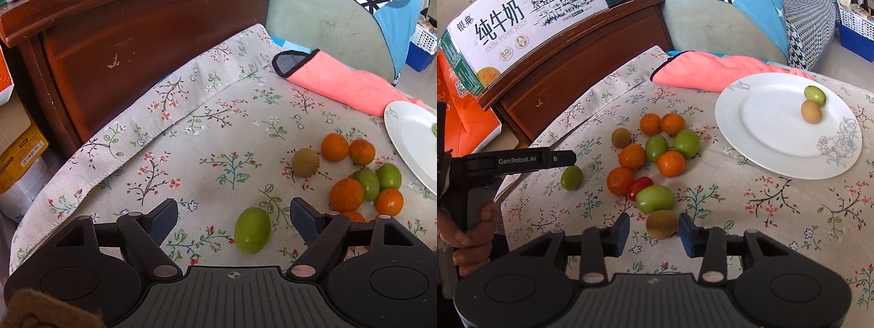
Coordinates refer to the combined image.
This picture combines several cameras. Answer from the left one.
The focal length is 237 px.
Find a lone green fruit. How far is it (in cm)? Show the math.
Location: (252, 230)
Edge pixels: (234, 228), (271, 232)
Size in pixels = √((271 − 234)² + (232 − 228)²) = 37 px
Real size ≈ 2.8 cm
Distance from the camera = focal length × real size / size in pixels = 237 × 2.8 / 37 = 17.9 cm
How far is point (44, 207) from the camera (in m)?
0.157
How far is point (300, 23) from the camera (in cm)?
45.2
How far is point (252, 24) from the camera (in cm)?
42.7
